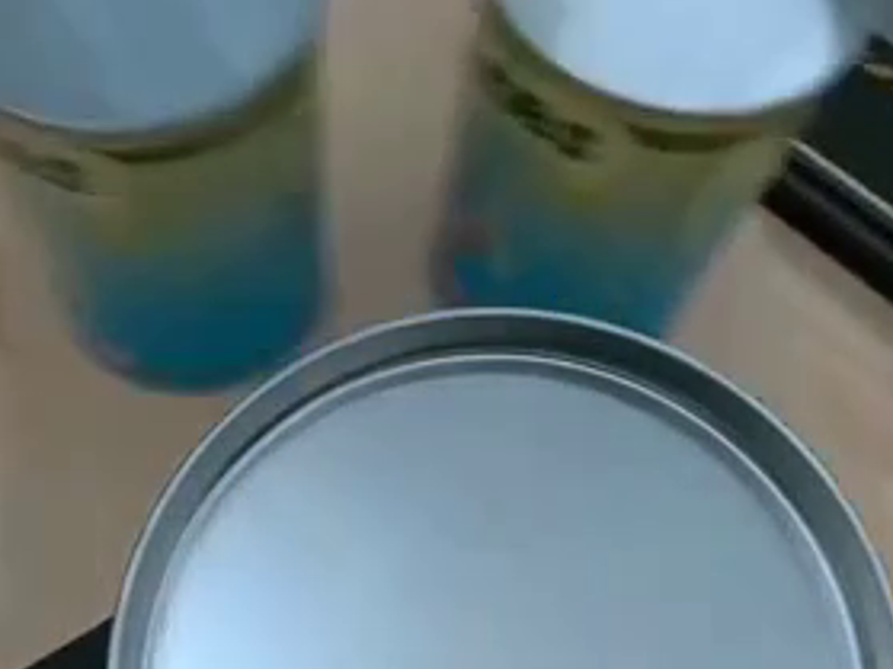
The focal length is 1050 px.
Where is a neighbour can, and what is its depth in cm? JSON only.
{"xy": [676, 14], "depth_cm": 18.0}
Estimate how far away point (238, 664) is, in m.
0.09
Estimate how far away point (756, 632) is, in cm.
9.4
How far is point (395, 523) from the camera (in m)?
0.10
